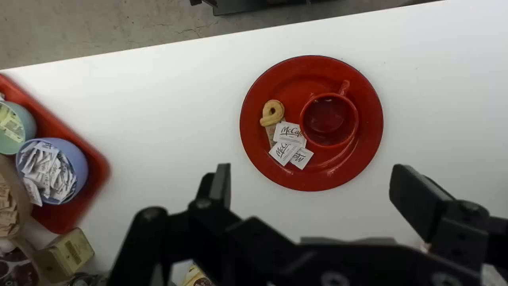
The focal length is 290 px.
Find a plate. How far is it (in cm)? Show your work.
Position in the image: (299, 84)
Edge pixels: (239, 123), (383, 123)
Apparent size = 383 - 239 = 144 px
Real size ≈ 26.8 cm
Distance from the camera = focal length × real size / apparent size = 290 × 26.8 / 144 = 54.0 cm
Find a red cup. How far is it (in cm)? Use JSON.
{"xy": [329, 121], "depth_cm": 54.3}
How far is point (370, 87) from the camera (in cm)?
50.7
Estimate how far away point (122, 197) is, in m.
0.703
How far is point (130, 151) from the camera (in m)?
0.661
